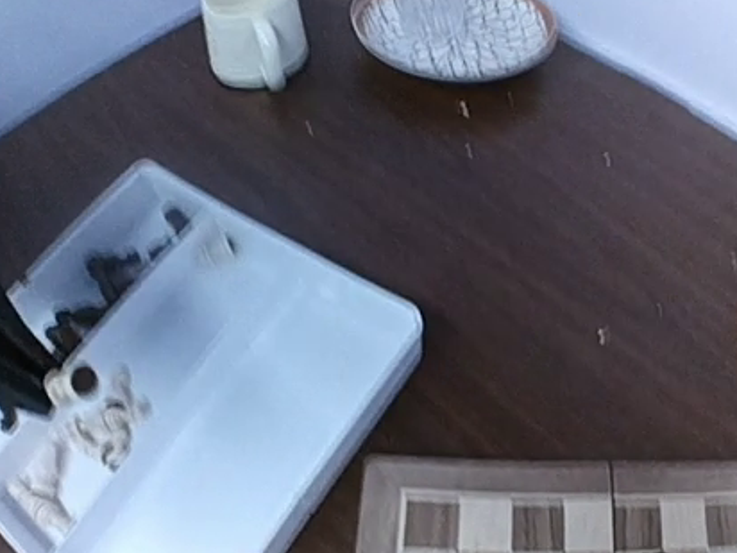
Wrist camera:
Please tell me the depth of point (115, 480) as seen from the camera. 336 millimeters
Distance of point (313, 312) from the lens? 422 millimeters
What's the depth to point (619, 85)? 557 millimeters
